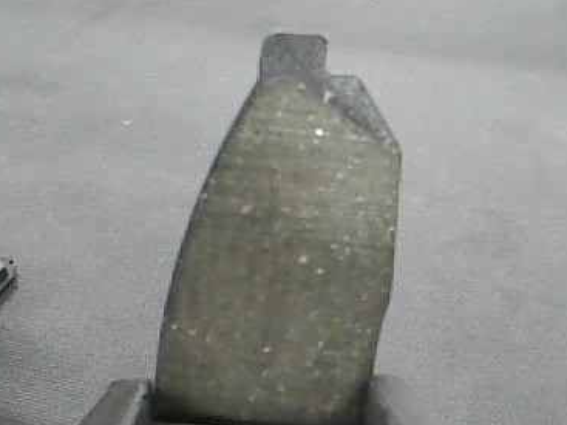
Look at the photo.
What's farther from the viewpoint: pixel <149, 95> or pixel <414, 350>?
Pixel <149, 95>.
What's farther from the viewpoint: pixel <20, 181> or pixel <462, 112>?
Pixel <462, 112>.
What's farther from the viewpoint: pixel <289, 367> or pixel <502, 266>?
Pixel <502, 266>.
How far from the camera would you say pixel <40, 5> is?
89.4 centimetres.
